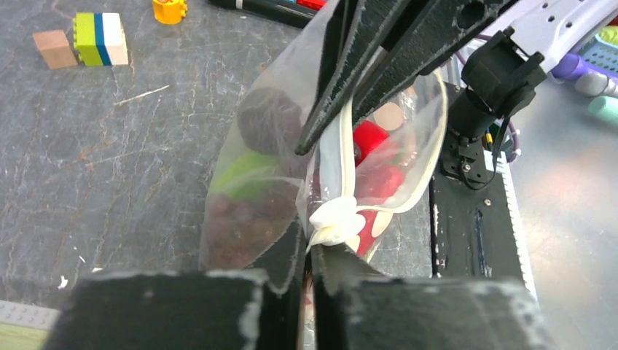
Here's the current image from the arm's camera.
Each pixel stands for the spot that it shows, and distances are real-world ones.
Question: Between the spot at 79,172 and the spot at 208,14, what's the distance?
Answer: approximately 325 mm

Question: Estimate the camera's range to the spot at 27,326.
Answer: approximately 249 mm

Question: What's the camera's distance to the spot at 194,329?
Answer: approximately 30 mm

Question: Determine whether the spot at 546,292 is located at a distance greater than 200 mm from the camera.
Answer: yes

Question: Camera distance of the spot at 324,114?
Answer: approximately 124 mm

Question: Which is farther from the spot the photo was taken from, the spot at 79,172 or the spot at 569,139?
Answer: the spot at 569,139

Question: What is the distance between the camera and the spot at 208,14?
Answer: approximately 507 mm

